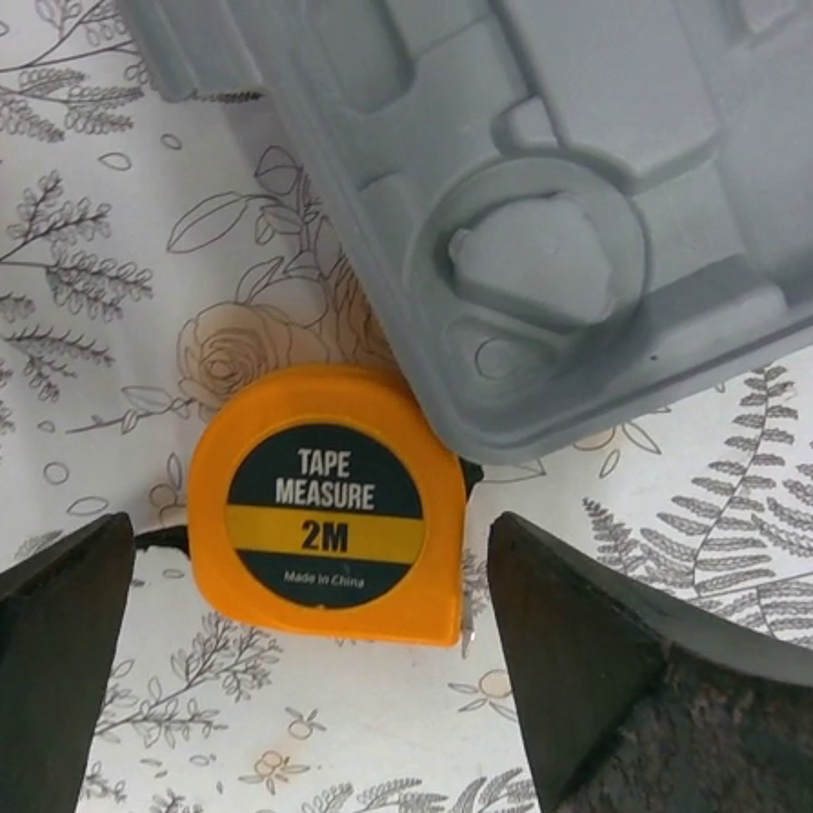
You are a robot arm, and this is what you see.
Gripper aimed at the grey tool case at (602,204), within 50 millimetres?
no

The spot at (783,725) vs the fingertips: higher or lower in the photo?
lower

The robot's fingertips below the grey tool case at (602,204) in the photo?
yes

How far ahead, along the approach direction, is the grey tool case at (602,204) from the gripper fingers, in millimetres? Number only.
36

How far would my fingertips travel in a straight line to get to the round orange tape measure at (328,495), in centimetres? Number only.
1.1

